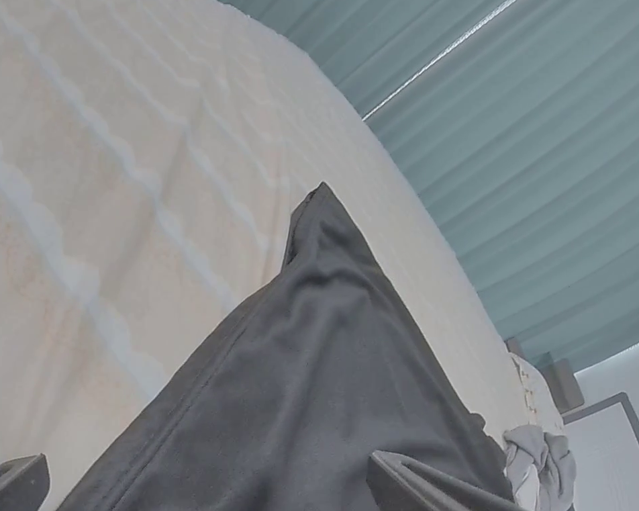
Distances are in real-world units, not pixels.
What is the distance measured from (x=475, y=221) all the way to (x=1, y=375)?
71.77 inches

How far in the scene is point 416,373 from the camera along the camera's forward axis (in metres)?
0.385

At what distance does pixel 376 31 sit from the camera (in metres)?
1.505

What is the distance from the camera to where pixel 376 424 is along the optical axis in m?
0.264

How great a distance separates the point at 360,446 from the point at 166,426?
0.156 meters

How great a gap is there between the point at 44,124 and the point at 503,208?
1797 millimetres

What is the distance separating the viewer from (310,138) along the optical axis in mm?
528

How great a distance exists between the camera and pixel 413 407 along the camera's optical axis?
0.340 m

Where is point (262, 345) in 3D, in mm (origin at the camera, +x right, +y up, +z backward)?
(-32, -53, -200)

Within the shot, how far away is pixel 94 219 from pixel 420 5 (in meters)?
1.771

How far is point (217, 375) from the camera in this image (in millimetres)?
164

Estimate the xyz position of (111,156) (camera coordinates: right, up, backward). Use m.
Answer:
(-0.120, 0.063, -0.180)

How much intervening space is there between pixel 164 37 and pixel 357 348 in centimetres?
39.0

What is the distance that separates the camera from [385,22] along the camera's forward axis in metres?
1.480

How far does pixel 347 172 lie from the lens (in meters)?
0.596

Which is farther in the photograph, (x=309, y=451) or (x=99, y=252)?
(x=309, y=451)

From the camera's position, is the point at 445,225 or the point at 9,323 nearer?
the point at 9,323

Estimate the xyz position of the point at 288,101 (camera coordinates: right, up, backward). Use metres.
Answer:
(-0.041, 0.252, -0.557)

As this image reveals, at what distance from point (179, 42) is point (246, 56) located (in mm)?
189

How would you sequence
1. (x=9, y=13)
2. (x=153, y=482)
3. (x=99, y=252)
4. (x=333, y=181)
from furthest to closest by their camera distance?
(x=333, y=181) → (x=9, y=13) → (x=99, y=252) → (x=153, y=482)

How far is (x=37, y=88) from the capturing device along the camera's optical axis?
6.13 inches

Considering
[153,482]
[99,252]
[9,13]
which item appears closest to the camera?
[153,482]

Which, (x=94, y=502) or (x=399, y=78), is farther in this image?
(x=399, y=78)
